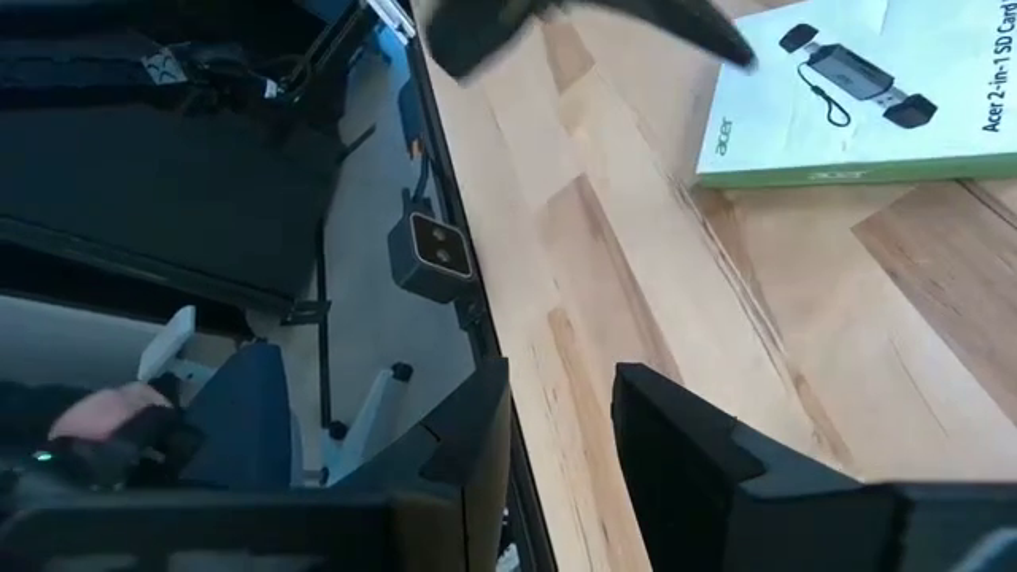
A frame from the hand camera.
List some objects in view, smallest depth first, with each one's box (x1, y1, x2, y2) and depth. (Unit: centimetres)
1. white and green box: [698, 0, 1017, 187], 20.9 cm
2. blue office chair: [181, 343, 302, 491], 123.5 cm

